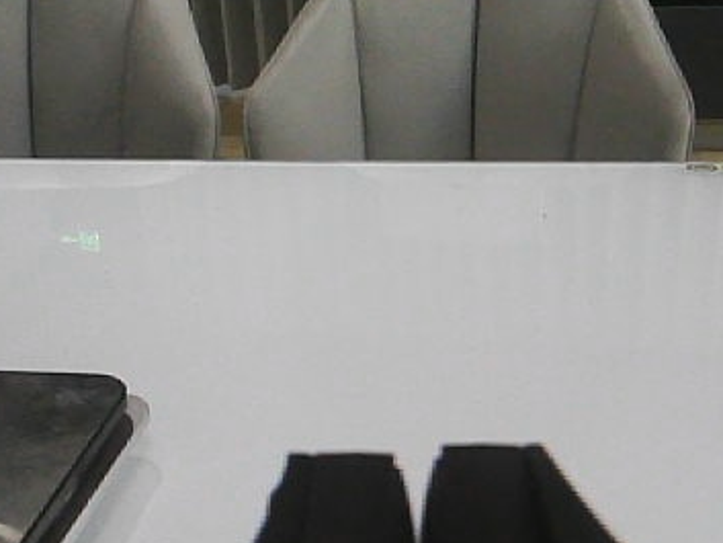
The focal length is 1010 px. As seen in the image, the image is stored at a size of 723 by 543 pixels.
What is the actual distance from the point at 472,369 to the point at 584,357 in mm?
63

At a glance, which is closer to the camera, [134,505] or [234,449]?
[134,505]

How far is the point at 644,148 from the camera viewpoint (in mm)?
1001

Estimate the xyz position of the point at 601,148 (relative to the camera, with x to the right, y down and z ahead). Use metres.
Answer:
(0.252, -0.129, 1.050)

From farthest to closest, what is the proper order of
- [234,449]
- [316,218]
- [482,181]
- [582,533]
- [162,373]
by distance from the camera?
[482,181]
[316,218]
[162,373]
[234,449]
[582,533]

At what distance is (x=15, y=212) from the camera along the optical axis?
31.58 inches

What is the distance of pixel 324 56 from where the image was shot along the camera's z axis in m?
1.115

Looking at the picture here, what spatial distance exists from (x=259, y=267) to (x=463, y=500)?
582 millimetres

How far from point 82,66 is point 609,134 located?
603 mm

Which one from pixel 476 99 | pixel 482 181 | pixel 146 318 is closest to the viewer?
pixel 146 318

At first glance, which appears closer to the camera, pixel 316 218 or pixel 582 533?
pixel 582 533

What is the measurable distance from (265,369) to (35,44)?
800 mm

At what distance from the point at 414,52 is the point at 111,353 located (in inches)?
26.14

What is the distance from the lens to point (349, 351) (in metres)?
0.566

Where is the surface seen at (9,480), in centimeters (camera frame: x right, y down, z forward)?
(-13.6, 8.1, 40.0)

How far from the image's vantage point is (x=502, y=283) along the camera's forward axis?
64.0 centimetres

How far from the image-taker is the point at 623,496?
0.433 m

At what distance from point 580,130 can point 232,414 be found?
681mm

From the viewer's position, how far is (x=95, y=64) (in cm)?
117.0

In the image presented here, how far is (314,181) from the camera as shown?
841mm

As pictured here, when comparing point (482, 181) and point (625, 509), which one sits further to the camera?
point (482, 181)

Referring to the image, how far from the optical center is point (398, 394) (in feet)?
1.703

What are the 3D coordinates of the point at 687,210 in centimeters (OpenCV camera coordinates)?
(24.2, -4.6, 74.3)
